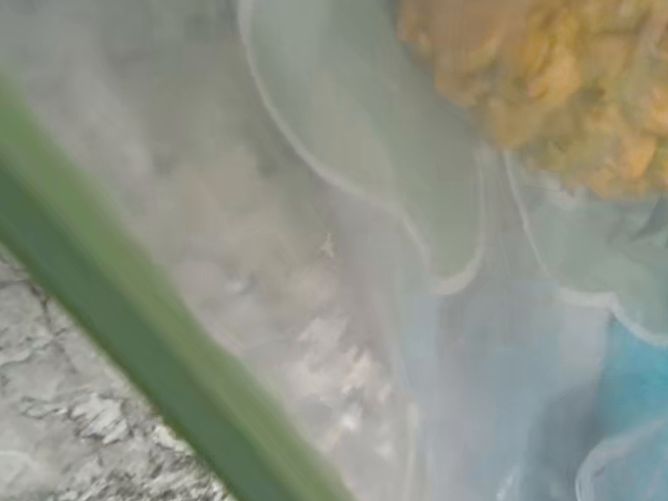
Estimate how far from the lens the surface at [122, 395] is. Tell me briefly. Approximately 6.5 in.
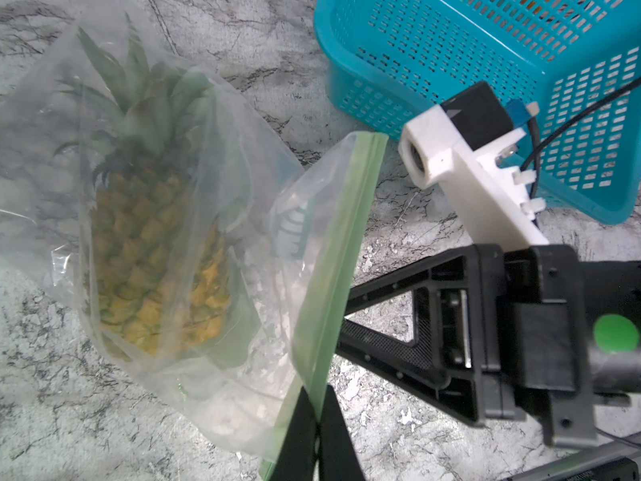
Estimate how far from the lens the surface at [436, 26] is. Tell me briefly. Approximately 13.8 in.
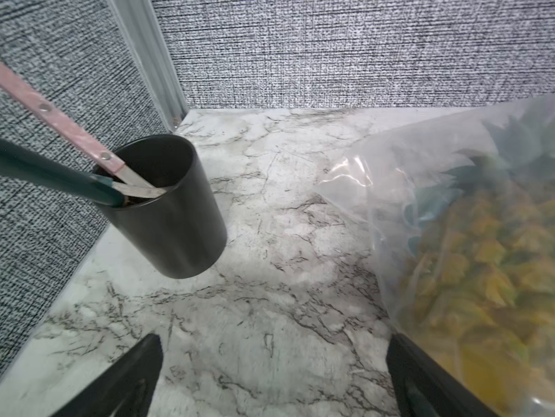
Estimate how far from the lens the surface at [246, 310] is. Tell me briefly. Approximately 7.7 in.
